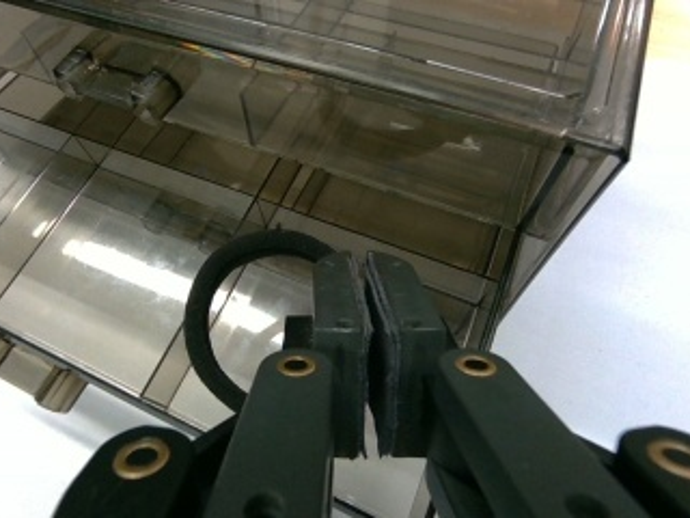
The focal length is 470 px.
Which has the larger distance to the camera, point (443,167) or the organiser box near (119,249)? The organiser box near (119,249).
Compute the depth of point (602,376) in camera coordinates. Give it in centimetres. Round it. 17 centimetres.
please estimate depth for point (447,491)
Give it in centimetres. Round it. 7 centimetres.
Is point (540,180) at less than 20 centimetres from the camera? Yes.
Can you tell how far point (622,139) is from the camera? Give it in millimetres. 89 millimetres.
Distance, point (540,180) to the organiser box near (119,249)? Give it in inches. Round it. 7 inches.
